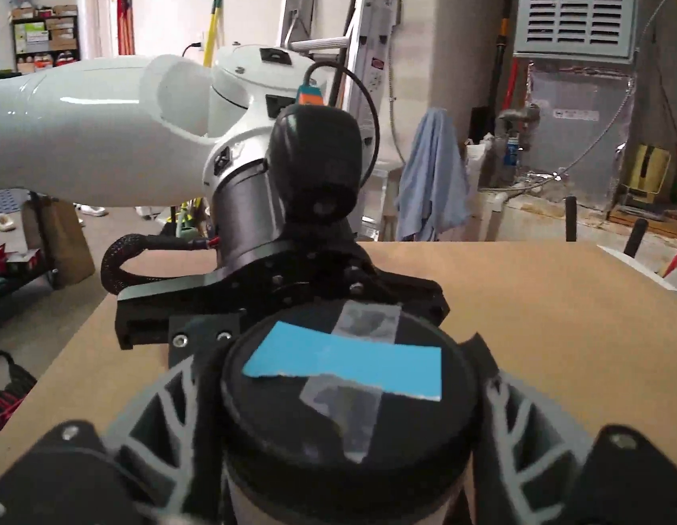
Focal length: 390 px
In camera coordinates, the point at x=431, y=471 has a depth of 7.7 centimeters.
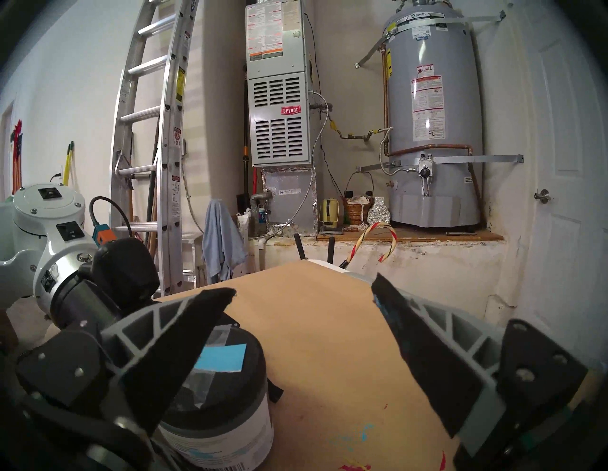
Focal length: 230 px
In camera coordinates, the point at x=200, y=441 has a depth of 9.2 centimeters.
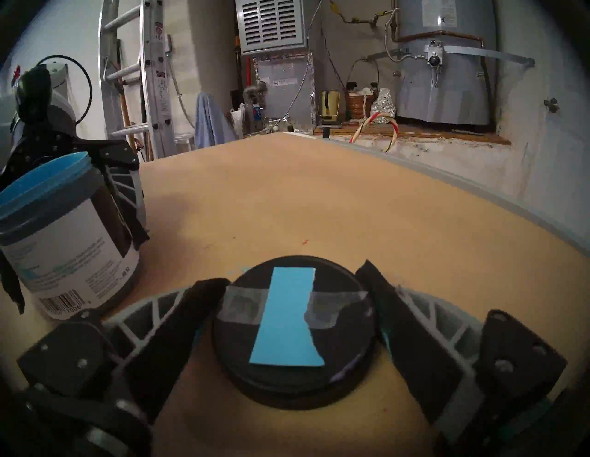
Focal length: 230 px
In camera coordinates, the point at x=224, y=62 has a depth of 140.5 centimeters.
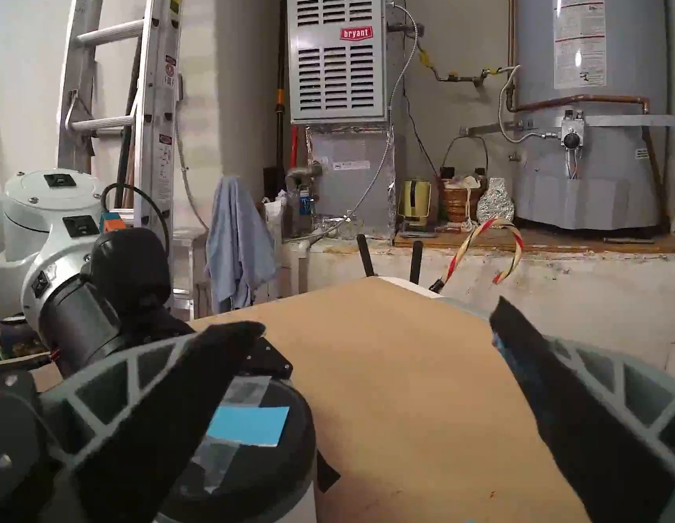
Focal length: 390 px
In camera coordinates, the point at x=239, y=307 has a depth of 126.2 centimeters.
